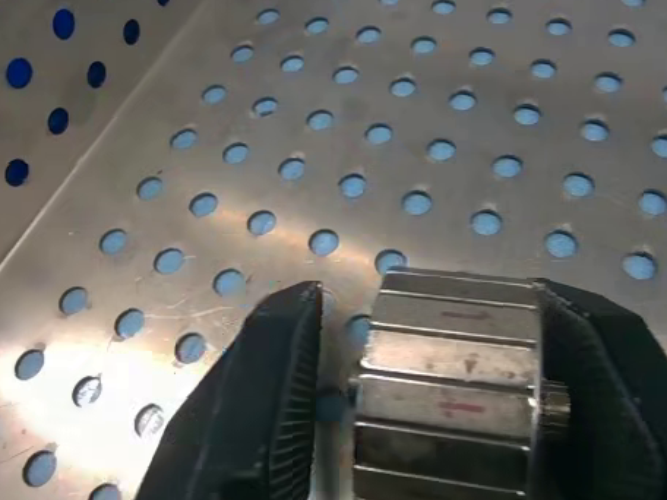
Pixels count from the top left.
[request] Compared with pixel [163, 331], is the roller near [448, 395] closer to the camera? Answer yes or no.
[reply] yes
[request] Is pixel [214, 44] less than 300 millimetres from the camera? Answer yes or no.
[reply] yes
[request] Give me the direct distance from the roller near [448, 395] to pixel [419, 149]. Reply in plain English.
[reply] Around 72 millimetres, point to point.
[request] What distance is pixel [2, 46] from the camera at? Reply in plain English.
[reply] The camera is 117 millimetres from pixel [2, 46].
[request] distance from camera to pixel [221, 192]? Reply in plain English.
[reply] The depth is 135 millimetres.
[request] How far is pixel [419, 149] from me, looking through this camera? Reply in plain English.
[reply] That's 133 millimetres.
